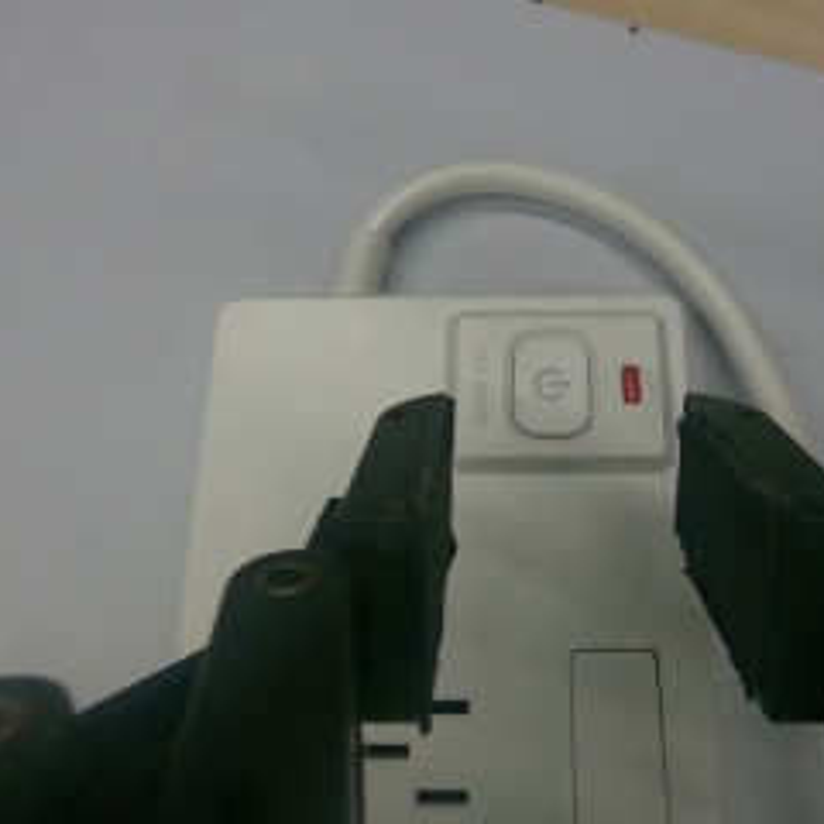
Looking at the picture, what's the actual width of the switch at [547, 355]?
13 mm
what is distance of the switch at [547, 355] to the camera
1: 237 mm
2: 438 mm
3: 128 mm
3: 128 mm
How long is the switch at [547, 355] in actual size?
18 mm
